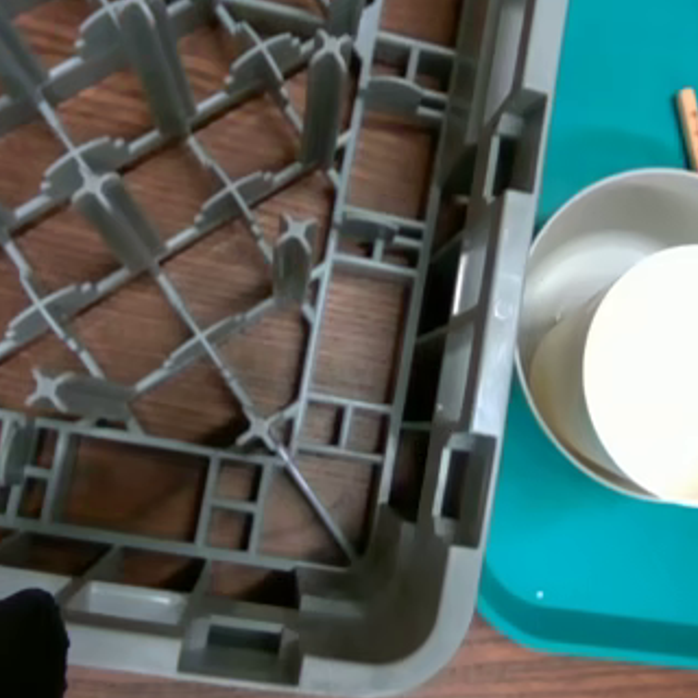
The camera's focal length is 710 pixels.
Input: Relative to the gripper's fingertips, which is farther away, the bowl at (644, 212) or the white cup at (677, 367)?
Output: the bowl
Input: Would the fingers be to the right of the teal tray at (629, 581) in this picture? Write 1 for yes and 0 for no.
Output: 0
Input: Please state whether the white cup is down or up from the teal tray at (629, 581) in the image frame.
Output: up
